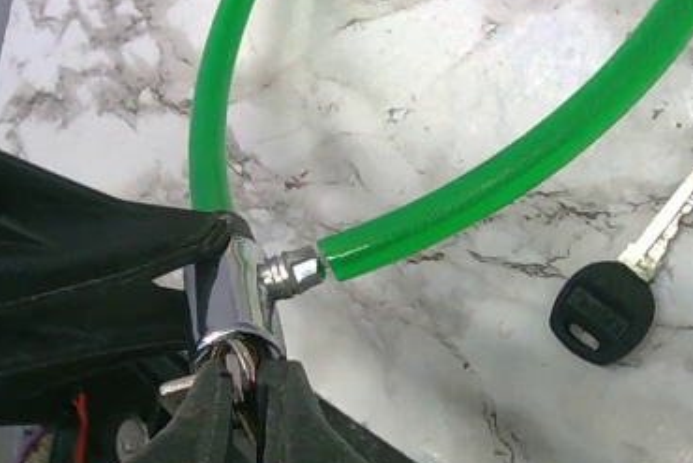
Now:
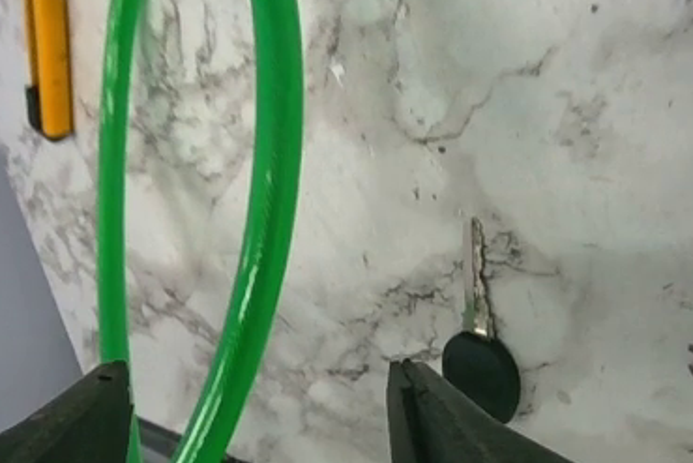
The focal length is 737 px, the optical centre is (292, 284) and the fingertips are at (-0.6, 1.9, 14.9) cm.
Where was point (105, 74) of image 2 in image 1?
out of view
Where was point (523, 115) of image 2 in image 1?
out of view
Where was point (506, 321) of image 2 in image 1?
[676, 272]
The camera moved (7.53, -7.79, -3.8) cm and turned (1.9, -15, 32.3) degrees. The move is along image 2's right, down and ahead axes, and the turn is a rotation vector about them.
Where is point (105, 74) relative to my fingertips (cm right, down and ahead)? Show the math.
Same point in image 1: out of view, so can't triangulate
Depth by eye ≈ 32.5 cm
Right of the camera = (x - centre x) · depth / focal length = (105 - 292) · 32.5 / 737 = -8.2 cm
Down from the camera = (y - centre y) · depth / focal length = (74 - 284) · 32.5 / 737 = -9.3 cm
From the fingertips = (right, down, depth) - fingertips = (-8.2, -9.3, 32.5) - (-0.6, 1.9, 14.9) = (-7.6, -11.2, 17.6) cm
Between the fingers? no
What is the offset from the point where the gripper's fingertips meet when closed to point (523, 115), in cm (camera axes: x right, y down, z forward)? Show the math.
Same point in image 1: out of view, so can't triangulate
Depth by eye ≈ 17.9 cm
Right of the camera = (x - centre x) · depth / focal length = (523 - 292) · 17.9 / 737 = 5.6 cm
Down from the camera = (y - centre y) · depth / focal length = (115 - 284) · 17.9 / 737 = -4.1 cm
From the fingertips = (right, down, depth) - fingertips = (5.6, -4.1, 17.9) - (-0.6, 1.9, 14.9) = (6.2, -6.0, 3.0) cm
Between the fingers? no
